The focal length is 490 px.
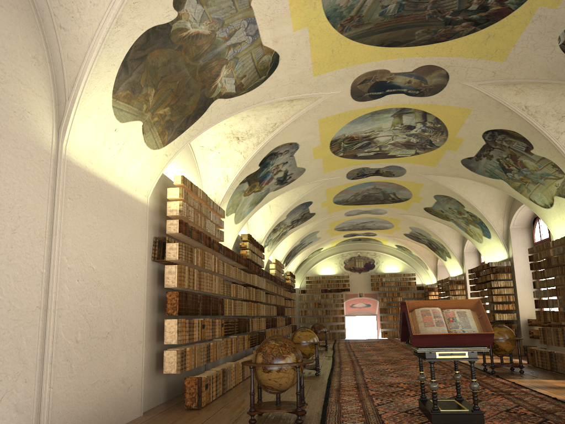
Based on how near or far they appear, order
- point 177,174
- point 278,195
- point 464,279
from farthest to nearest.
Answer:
1. point 464,279
2. point 278,195
3. point 177,174

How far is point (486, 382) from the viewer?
12098mm

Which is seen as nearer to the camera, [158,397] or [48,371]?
[48,371]

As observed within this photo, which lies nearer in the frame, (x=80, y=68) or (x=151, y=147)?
(x=80, y=68)

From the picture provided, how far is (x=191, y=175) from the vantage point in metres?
13.4

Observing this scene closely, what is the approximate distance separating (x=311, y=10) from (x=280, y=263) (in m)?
19.7

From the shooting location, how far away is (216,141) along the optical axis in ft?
44.1

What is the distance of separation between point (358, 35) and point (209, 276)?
6624 millimetres

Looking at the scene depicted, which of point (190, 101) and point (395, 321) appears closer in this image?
point (190, 101)

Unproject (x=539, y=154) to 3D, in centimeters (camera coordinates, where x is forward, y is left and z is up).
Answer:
(1408, -739, 192)

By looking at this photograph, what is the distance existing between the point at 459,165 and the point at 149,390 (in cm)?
1312

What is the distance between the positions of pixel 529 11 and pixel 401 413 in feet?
25.4

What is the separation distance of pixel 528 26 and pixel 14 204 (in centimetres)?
952

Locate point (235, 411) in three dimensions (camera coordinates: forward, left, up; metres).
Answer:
(9.34, 0.90, -3.62)

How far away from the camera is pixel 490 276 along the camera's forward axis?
2059 centimetres

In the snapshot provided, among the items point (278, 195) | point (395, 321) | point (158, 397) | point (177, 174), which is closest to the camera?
point (158, 397)

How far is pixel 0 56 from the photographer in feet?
19.0

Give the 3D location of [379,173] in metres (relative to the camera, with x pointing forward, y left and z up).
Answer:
(20.29, -4.02, 2.00)

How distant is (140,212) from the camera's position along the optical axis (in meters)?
9.52

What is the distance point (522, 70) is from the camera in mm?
10982

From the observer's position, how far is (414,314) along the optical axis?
8146 mm

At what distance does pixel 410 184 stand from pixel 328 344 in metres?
13.7

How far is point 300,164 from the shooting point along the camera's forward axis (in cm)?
1690
